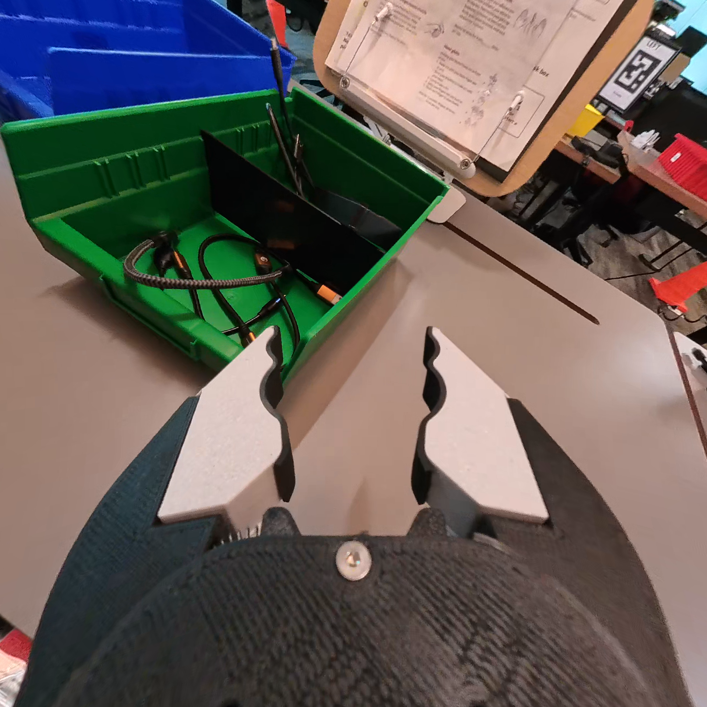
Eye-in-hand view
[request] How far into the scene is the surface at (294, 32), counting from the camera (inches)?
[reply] Looks like 130.0in.
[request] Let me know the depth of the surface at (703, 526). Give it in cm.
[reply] Roughly 31.8cm.
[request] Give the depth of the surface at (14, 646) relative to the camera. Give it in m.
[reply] Looks like 0.138m.
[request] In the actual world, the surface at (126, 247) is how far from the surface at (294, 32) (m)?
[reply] Somewhere around 4.651m.
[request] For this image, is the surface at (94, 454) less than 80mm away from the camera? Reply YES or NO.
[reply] NO
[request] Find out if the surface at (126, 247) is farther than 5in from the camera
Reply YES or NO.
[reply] YES
